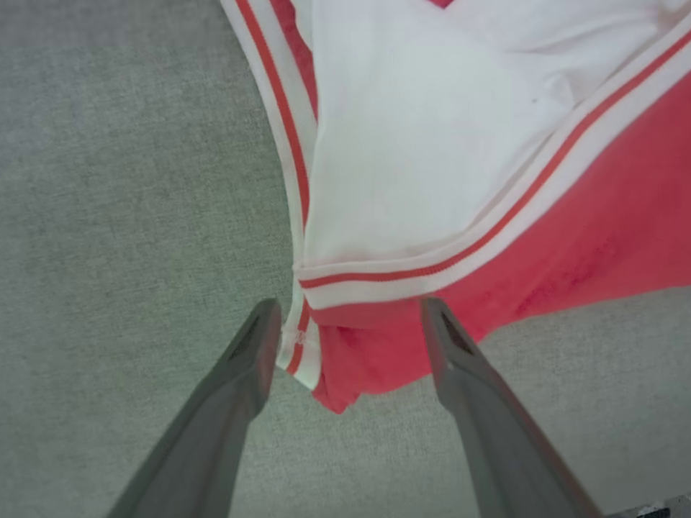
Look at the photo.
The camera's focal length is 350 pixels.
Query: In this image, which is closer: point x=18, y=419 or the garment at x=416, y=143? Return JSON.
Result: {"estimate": "garment at x=416, y=143"}
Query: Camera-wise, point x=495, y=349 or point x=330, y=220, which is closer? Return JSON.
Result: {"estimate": "point x=330, y=220"}
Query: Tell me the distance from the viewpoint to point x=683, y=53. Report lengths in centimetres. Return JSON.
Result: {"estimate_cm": 11.9}
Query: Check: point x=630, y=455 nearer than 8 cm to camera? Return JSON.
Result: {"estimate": false}
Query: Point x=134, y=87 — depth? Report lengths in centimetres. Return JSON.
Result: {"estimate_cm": 13.7}
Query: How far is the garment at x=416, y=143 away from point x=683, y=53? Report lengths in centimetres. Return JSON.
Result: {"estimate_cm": 10.6}
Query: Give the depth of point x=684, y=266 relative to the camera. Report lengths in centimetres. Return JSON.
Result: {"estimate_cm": 14.1}
